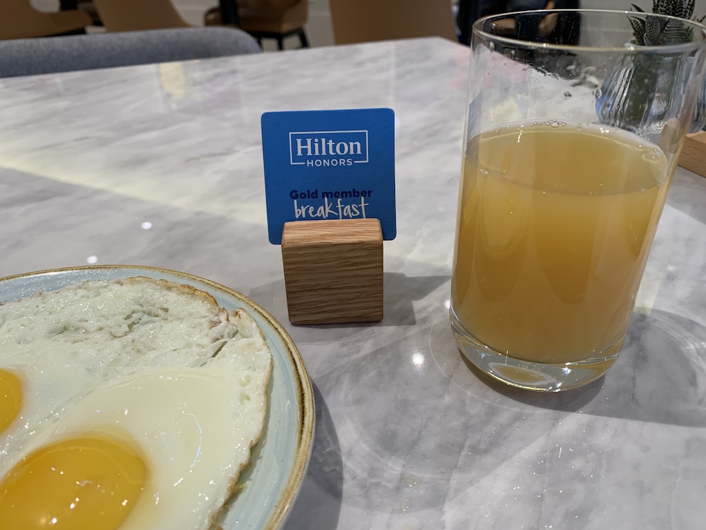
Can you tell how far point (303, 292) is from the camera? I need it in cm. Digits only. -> 37.9
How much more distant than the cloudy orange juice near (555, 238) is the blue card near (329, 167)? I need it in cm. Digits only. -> 7.0
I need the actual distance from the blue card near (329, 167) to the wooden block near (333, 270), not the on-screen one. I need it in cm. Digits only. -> 5.1
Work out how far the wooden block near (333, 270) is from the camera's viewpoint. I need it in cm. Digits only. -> 37.6
